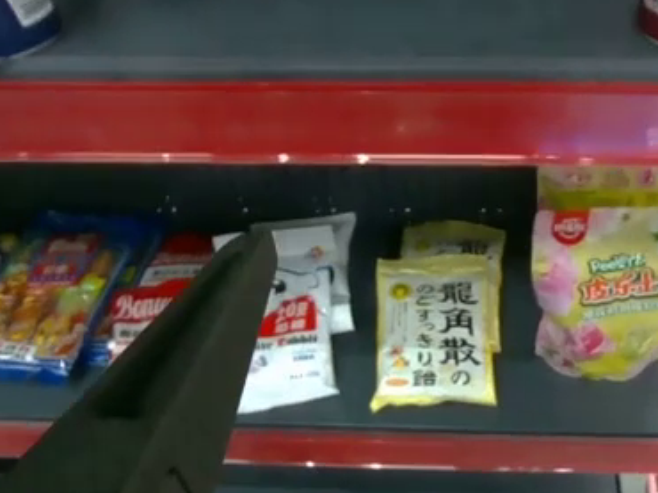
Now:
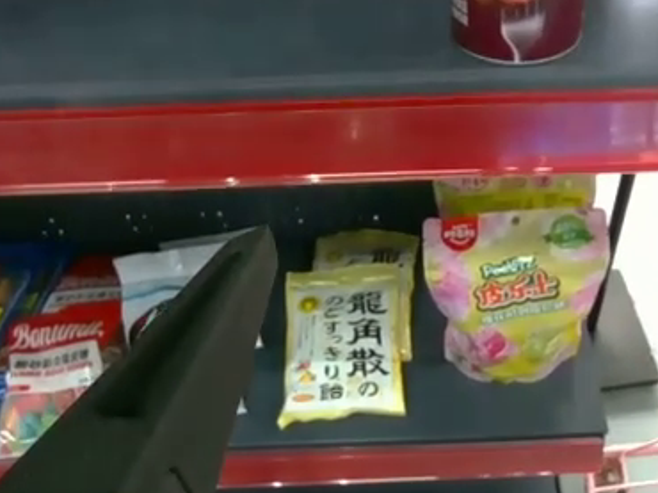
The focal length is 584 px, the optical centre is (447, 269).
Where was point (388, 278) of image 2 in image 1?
[477, 270]
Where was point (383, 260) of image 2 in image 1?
[471, 252]
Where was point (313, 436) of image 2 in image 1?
[404, 421]
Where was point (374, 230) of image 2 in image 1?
[458, 221]
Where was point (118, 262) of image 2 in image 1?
[215, 241]
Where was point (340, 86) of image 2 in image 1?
[536, 71]
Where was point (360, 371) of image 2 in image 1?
[452, 359]
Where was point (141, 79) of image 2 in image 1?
[336, 56]
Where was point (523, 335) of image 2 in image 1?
[622, 332]
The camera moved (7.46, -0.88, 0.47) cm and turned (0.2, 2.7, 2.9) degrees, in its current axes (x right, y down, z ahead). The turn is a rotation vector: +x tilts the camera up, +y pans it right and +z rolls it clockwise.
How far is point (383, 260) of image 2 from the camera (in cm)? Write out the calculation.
Same point in image 1: (471, 252)
Lens distortion: small
Without the rotation = (471, 252) rotated by (-0.2, -2.7, -2.9) degrees = (443, 254)
Shift in x = 443 − 383 = 60 px
Pixels from centre = 443 − 447 = -4 px
Depth = (focal length × move right − pixels from centre × move ahead) ÷ shift = (584 × 7.46 − (-4) × 0.47) ÷ 60 = (4356.64 − (-1.88)) ÷ 60 = 4358.52 ÷ 60 = 72.6 cm
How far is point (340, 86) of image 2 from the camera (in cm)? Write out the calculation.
Same point in image 1: (536, 71)
Lens distortion: small
Without the rotation = (536, 71) rotated by (-0.2, -2.7, -2.9) degrees = (498, 71)
Shift in x = 498 − 340 = 158 px
Pixels from centre = 498 − 447 = 51 px
Depth = (focal length × move right − pixels from centre × move ahead) ÷ shift = (584 × 7.46 − 51 × 0.47) ÷ 158 = (4356.64 − 23.97) ÷ 158 = 4332.67 ÷ 158 = 27.4 cm
